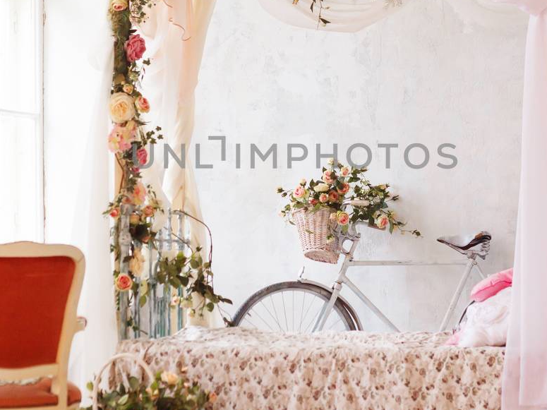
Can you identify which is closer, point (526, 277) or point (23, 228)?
point (526, 277)

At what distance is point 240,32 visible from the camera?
270 inches

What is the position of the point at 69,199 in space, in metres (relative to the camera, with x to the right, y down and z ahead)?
(-1.29, -0.04, 6.86)

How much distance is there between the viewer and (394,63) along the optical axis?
6.49 meters

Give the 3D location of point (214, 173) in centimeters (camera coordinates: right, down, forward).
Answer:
(-38, -20, 690)

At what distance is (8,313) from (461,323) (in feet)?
7.08

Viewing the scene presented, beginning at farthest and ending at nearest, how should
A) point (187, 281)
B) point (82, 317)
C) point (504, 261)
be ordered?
point (504, 261), point (187, 281), point (82, 317)

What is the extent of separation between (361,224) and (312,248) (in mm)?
421

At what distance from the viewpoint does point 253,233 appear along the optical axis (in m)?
6.80

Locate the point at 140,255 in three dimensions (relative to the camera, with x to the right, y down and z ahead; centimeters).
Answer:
(-60, 23, 488)

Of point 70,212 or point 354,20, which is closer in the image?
point 354,20

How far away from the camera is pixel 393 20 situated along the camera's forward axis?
6.49 metres

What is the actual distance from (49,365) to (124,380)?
0.98 metres

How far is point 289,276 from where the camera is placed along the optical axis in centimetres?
670

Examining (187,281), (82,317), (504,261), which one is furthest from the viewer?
(504,261)

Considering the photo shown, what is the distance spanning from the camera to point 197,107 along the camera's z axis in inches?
272

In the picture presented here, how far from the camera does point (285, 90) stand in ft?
22.2

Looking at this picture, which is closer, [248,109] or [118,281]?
[118,281]

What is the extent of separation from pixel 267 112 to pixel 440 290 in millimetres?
1550

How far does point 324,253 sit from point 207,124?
125cm

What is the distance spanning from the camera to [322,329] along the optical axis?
6.48m

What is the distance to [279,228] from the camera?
22.1 ft

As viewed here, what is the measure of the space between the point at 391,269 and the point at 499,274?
162 cm
